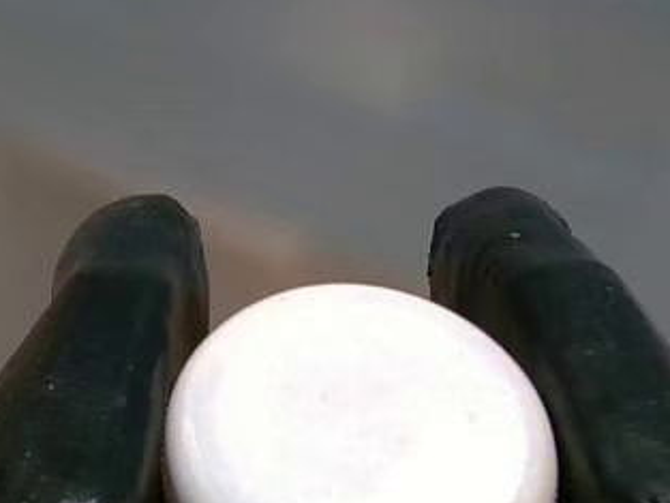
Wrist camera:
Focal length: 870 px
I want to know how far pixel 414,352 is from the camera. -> 68 mm.
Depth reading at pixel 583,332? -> 70 mm.
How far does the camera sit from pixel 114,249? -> 78 mm.
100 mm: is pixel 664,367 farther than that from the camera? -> No.
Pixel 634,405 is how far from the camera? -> 64 mm.
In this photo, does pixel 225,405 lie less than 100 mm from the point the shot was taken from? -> Yes.
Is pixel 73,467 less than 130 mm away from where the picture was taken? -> Yes.
